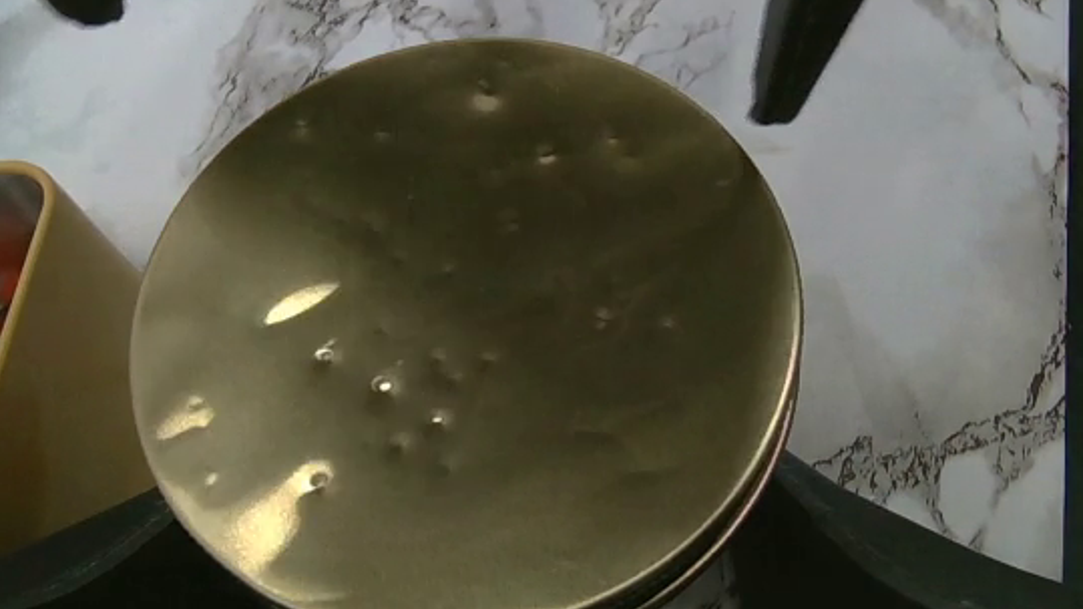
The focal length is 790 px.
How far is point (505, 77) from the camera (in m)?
0.107
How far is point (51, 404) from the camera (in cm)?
12.7
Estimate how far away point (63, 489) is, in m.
0.129
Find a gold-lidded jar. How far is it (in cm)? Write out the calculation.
Location: (469, 326)
Edge pixels: (275, 602), (670, 89)
Apparent size = sqrt((670 - 275)^2 + (602 - 89)^2) = 647 px
Actual size: about 7.8 cm
Distance = focal length * actual size / apparent size = 790 * 7.8 / 647 = 9.5 cm
